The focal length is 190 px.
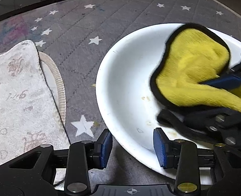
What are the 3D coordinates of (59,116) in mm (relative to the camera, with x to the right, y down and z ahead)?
(-72, 22, 216)

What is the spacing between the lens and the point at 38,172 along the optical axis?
6.9 centimetres

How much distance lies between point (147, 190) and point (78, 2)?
470 millimetres

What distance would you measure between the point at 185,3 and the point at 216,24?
4.40 inches

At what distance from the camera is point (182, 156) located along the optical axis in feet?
0.274

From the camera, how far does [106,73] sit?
0.654 ft

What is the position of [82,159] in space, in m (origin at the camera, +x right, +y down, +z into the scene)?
(-0.018, 0.029, 0.083)

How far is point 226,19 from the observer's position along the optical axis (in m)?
0.358

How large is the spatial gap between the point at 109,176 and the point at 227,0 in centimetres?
281.9

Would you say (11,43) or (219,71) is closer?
(219,71)

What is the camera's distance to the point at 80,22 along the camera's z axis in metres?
0.356

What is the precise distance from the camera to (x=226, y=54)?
0.683 feet

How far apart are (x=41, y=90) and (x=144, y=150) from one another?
170 mm

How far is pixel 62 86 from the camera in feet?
0.810

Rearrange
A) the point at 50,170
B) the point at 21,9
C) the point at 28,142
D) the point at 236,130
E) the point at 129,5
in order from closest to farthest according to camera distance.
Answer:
the point at 50,170 → the point at 236,130 → the point at 28,142 → the point at 129,5 → the point at 21,9

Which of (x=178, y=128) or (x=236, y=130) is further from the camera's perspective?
(x=178, y=128)

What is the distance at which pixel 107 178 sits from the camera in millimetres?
168
